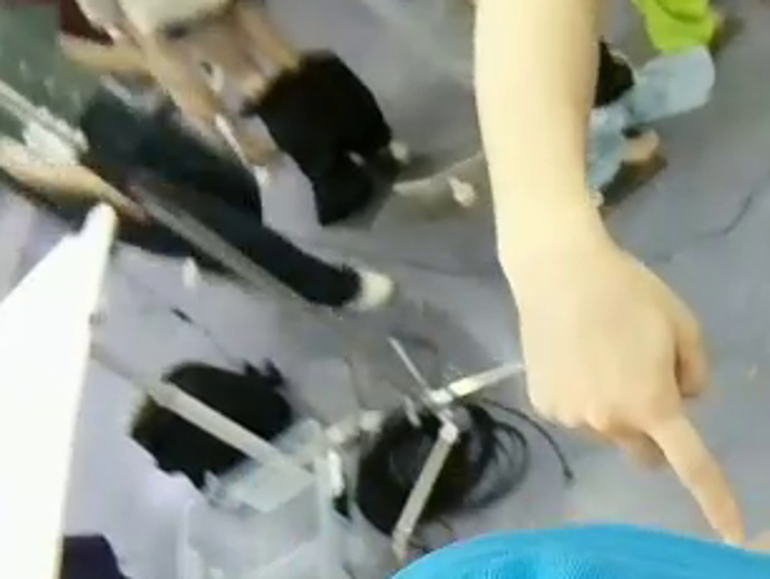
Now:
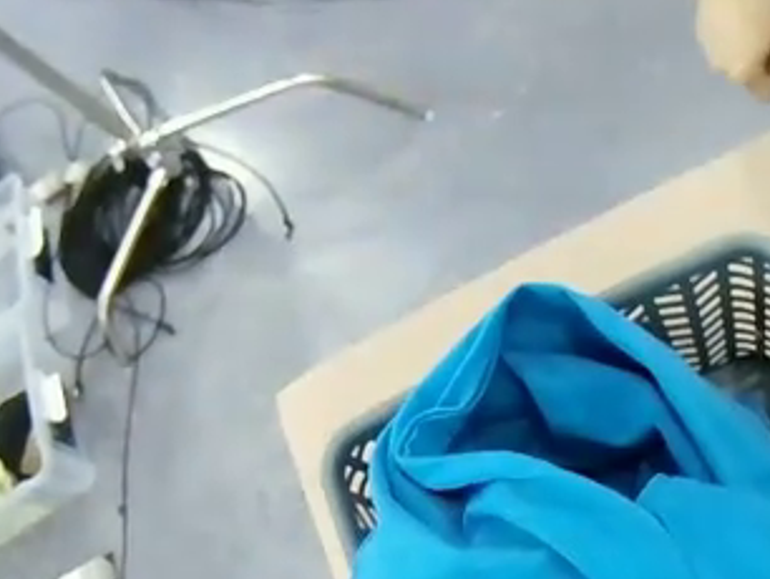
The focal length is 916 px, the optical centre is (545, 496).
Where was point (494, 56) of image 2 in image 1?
[749, 318]
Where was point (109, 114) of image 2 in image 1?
[400, 370]
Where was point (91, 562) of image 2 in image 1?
out of view
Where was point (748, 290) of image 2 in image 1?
out of view
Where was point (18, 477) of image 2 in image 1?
out of view
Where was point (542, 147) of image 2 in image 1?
out of view
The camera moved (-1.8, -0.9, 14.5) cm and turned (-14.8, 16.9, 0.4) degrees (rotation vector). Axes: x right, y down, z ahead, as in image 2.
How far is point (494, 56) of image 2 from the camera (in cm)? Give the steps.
Match in image 1: (749, 318)
Lens distortion: too large to triangulate
Depth ≈ 155.8 cm
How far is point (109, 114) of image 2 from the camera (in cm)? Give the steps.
Match in image 1: (400, 370)
Lens distortion: too large to triangulate
Depth ≈ 139.9 cm
